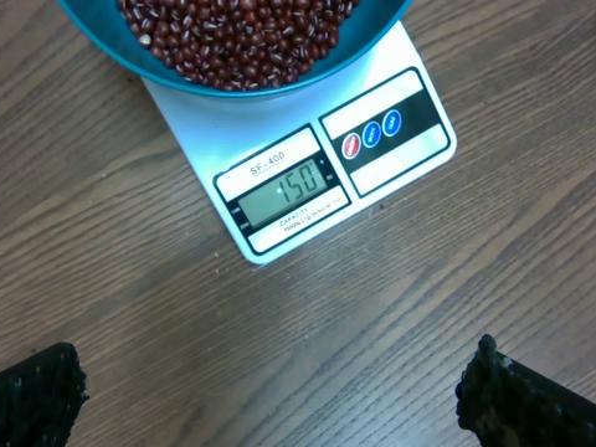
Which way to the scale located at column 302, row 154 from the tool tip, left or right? Right.
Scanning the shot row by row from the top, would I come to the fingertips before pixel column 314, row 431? Yes.
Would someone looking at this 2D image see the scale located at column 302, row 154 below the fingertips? No.
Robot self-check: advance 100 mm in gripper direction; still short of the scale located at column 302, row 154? Yes.
